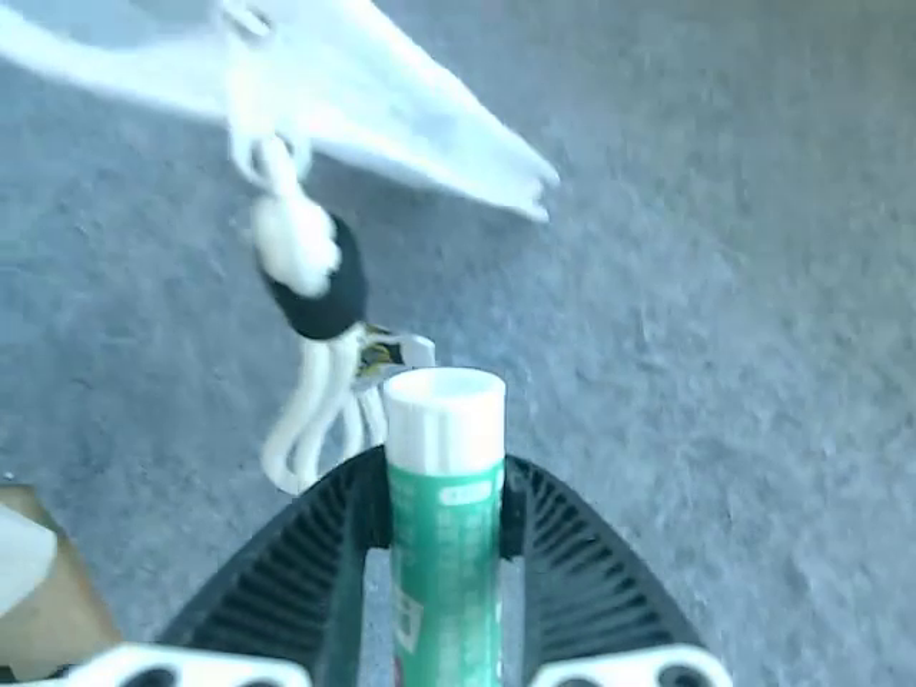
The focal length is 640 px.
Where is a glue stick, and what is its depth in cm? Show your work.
Position in the image: (445, 544)
Edge pixels: (392, 526), (500, 526)
Apparent span = 500 - 392 = 108 px
Physical span ≈ 1.9 cm
Depth = focal length * physical span / apparent span = 640 * 1.9 / 108 = 11.3 cm
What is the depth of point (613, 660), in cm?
7.7
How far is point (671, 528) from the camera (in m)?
0.231
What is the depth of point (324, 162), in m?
0.281
